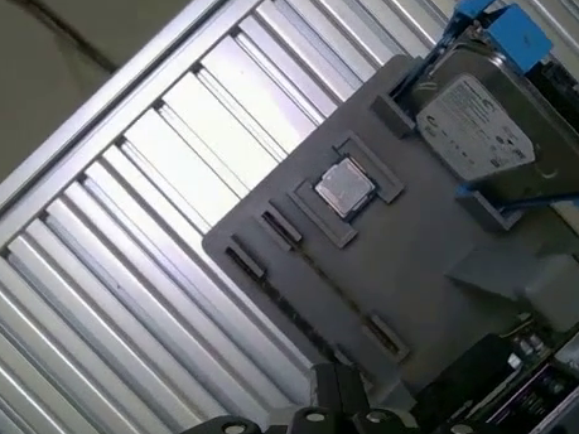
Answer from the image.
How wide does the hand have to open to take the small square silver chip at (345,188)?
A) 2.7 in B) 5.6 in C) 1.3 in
C

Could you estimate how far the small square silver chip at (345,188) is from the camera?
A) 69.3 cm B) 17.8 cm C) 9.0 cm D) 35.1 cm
D

